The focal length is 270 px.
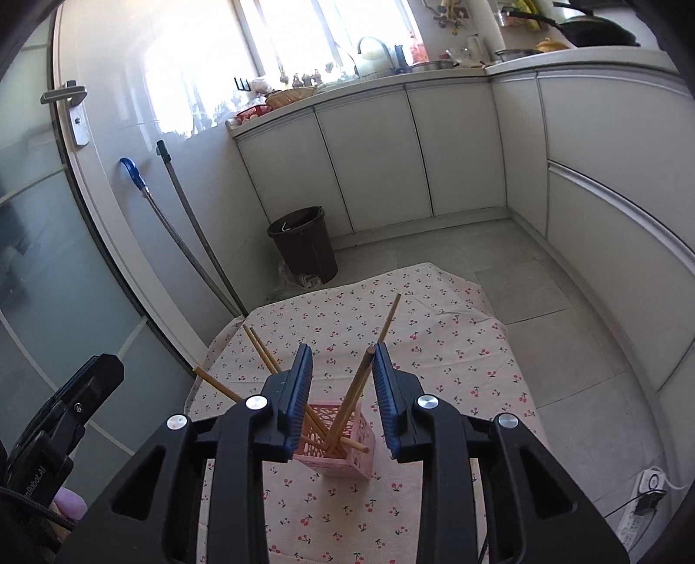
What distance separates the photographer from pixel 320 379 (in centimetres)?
44.3

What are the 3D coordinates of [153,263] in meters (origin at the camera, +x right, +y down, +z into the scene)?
(-0.498, -0.060, 0.572)

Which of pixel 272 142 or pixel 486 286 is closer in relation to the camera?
pixel 486 286

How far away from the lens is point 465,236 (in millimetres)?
1169

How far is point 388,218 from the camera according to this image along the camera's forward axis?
1.255 metres

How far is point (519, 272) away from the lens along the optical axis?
0.858 meters

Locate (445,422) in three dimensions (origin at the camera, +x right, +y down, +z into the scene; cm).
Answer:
(3.0, 4.0, 6.7)

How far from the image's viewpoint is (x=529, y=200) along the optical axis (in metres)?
0.876

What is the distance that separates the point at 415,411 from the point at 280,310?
1.949 feet

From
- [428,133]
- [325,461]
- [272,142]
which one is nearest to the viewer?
[325,461]

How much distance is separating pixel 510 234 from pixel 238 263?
1.212 m

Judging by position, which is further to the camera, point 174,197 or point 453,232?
point 453,232

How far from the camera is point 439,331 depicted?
0.444 metres

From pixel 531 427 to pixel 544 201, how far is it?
34.40 inches

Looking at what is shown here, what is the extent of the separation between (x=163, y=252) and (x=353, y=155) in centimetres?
86.4

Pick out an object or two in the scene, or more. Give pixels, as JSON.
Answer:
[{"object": "power strip", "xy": [631, 529]}, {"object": "glass door", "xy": [65, 269]}, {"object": "basket", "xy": [337, 438]}]

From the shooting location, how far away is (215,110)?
0.915 meters

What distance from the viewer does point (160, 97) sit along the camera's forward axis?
0.577 m
